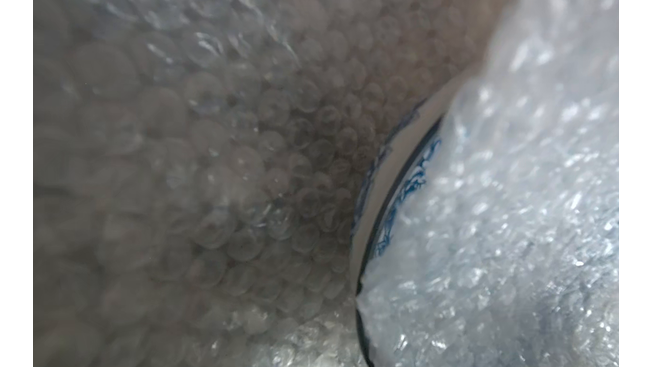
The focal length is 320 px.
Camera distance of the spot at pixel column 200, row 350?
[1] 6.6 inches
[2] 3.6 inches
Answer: 2
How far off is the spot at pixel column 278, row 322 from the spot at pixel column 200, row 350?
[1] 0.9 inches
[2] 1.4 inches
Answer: 1
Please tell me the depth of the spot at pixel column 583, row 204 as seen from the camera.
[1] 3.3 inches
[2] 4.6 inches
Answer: 1
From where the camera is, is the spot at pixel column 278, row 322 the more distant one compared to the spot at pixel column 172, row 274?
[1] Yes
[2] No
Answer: 1
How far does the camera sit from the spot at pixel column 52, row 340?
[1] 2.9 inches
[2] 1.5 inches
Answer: 1
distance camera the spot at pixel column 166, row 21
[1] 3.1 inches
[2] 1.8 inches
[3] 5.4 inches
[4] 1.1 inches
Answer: 1
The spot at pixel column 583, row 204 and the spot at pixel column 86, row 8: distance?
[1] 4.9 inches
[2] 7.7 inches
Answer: 1
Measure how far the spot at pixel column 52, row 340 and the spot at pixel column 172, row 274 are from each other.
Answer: 0.9 inches.
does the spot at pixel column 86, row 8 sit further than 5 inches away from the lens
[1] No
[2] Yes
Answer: 1
